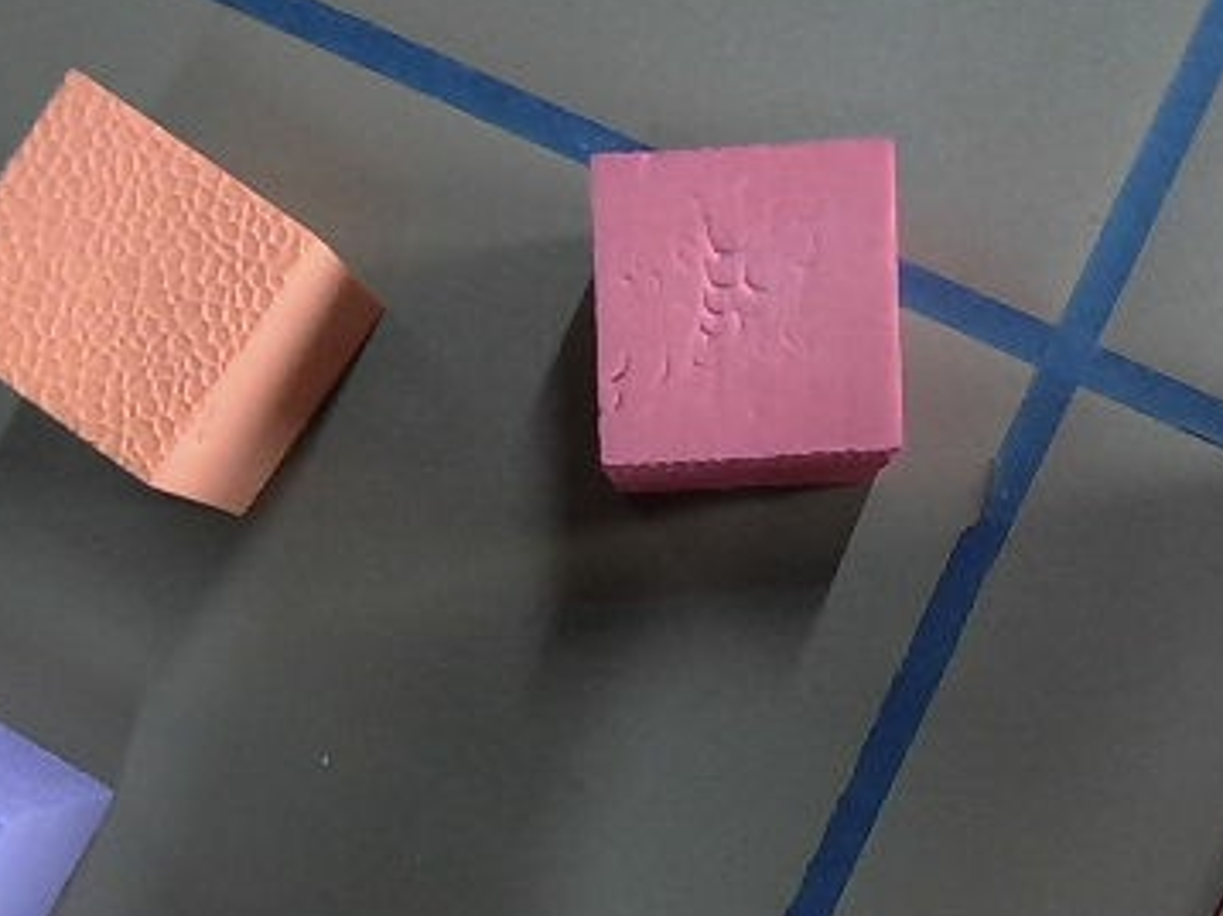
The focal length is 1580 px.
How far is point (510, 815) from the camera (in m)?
0.372
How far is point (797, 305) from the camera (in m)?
0.310
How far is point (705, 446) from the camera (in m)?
0.312
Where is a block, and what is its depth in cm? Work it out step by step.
Position in the image: (124, 281)
Edge pixels: (67, 424), (234, 182)
Span in the image = sqrt((234 - 67)**2 + (424 - 182)**2) = 294 px
Actual span ~ 5.8 cm
Depth = focal length * actual span / span in the image = 1580 * 5.8 / 294 = 31.2 cm
